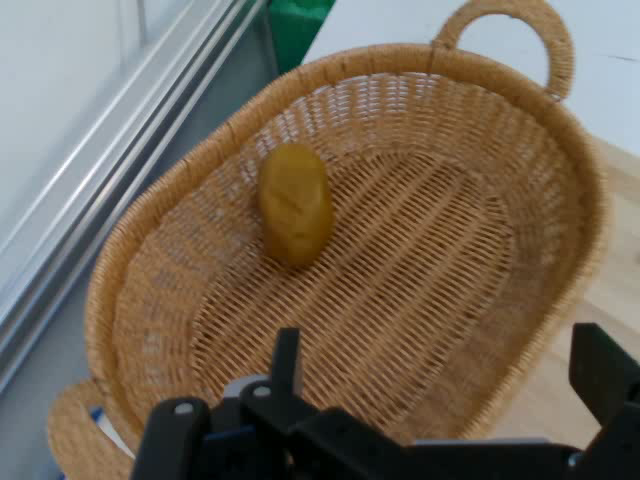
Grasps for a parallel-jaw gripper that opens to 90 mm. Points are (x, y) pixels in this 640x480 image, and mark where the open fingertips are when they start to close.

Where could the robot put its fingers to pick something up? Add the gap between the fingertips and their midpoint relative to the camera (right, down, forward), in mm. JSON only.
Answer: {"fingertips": [[246, 219], [346, 199]], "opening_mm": 74, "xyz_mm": [-18, -22, 439]}

